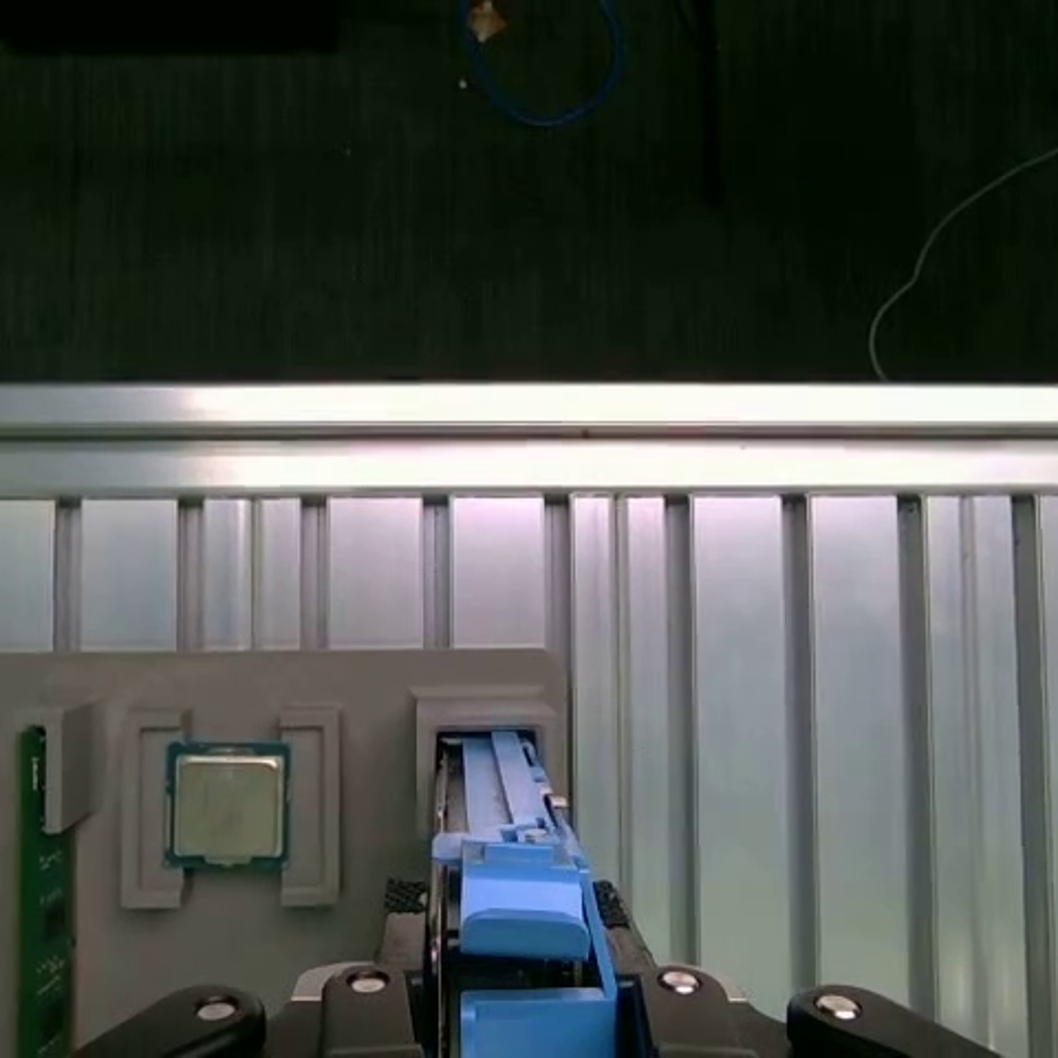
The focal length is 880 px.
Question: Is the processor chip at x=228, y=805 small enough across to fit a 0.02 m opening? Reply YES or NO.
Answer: NO.

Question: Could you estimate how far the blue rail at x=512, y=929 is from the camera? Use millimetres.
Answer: About 119 mm from the camera.

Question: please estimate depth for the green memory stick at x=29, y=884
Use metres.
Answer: Around 0.245 m.

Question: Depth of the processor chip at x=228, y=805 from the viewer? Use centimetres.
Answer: Maybe 25.7 cm.

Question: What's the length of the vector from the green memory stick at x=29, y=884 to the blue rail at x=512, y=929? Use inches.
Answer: I get 7.3 in.

